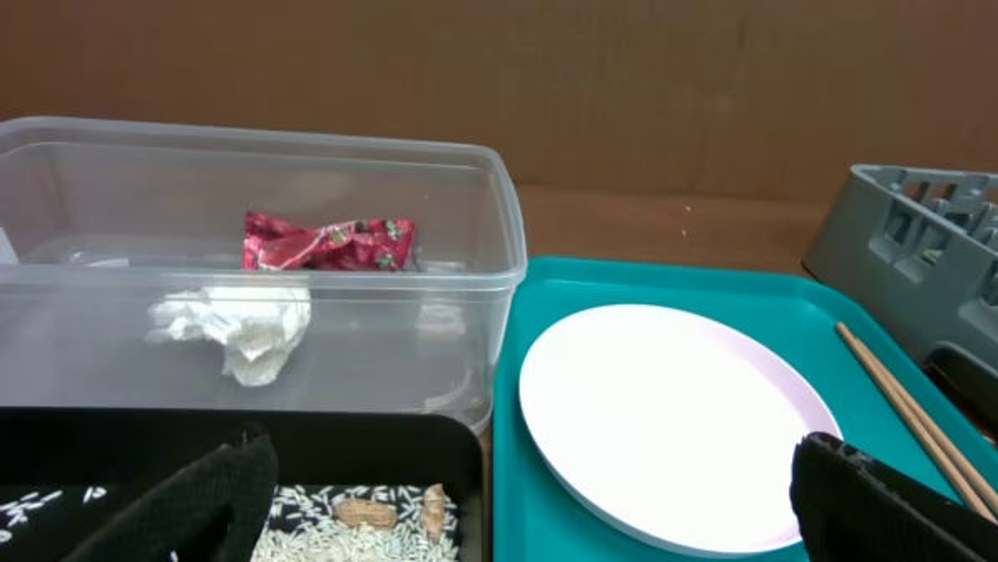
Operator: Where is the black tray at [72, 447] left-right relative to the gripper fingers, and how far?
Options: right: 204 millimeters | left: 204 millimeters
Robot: left: 204 millimeters
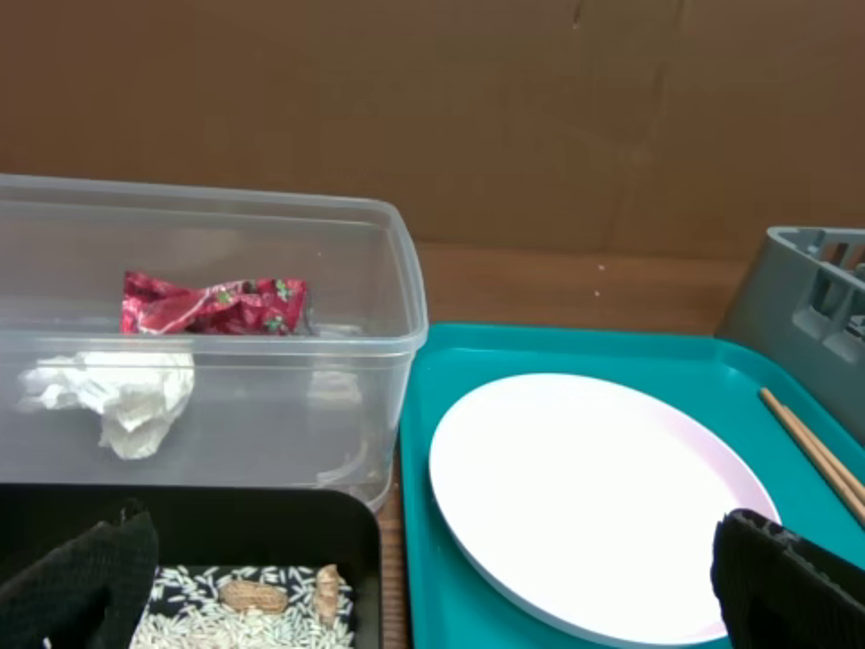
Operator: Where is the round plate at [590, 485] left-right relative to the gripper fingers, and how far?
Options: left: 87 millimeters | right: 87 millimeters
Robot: right: 87 millimeters
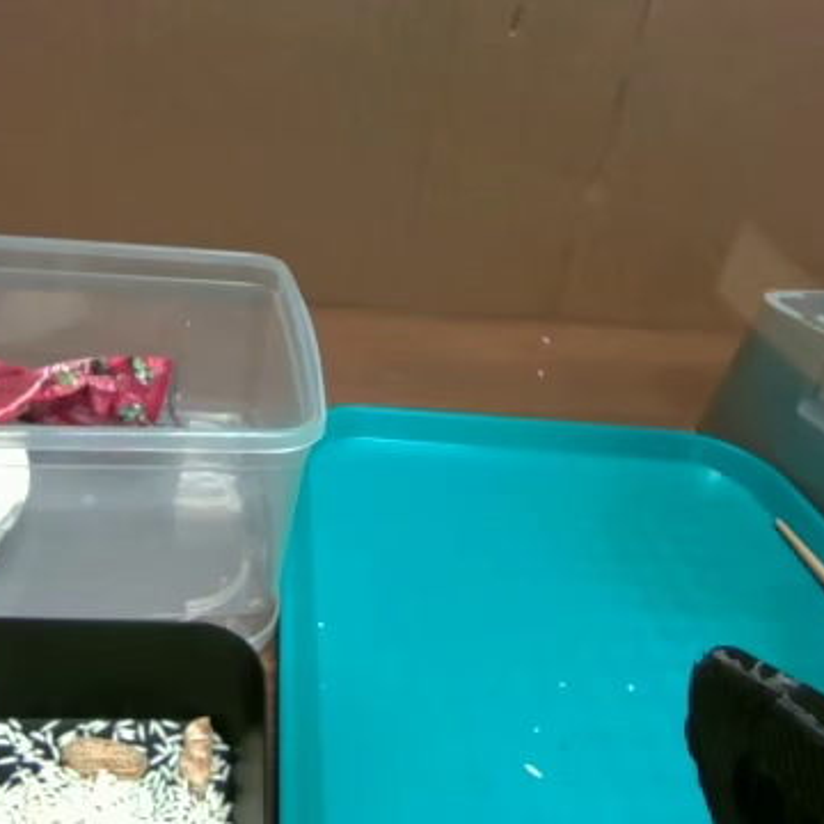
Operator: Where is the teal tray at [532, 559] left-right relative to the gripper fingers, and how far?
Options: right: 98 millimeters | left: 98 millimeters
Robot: right: 98 millimeters
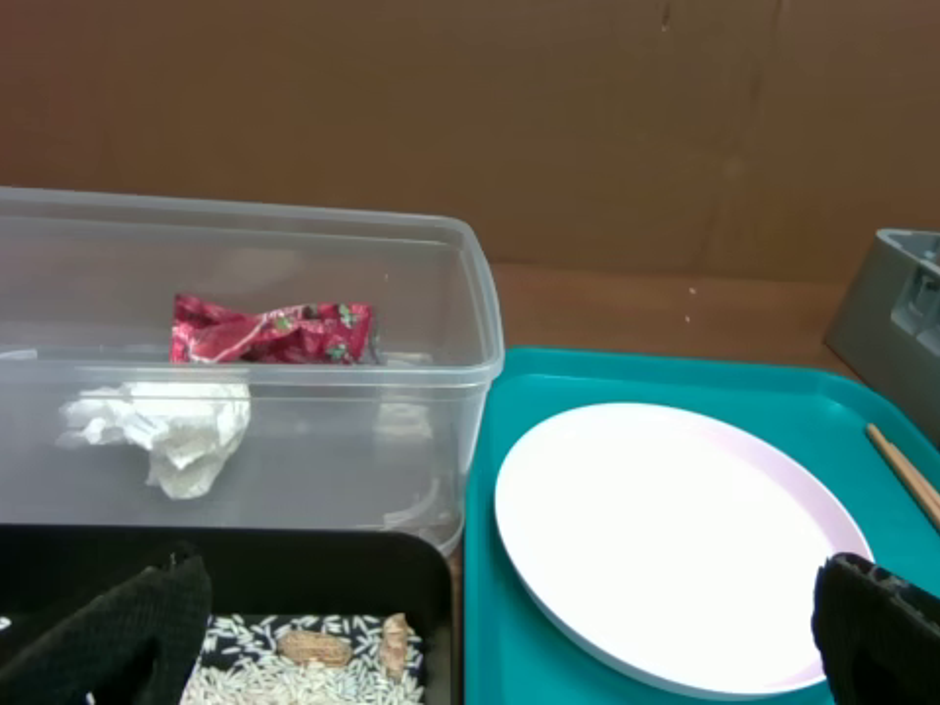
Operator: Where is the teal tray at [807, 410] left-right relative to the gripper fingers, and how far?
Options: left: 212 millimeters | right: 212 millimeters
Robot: right: 212 millimeters
